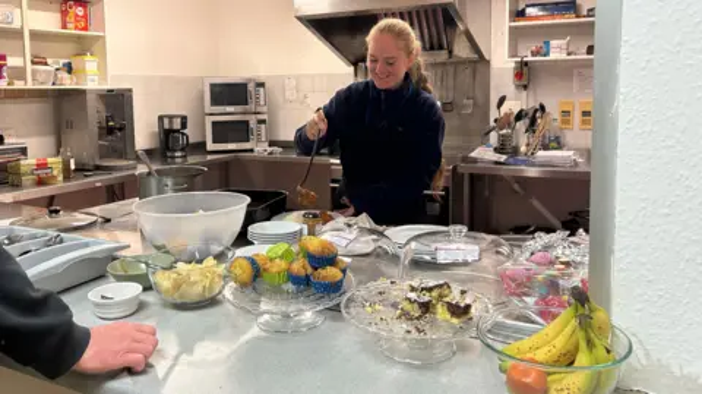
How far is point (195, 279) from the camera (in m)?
1.216
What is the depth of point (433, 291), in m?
1.076
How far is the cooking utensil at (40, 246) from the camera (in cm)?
144.2
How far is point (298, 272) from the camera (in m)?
1.146
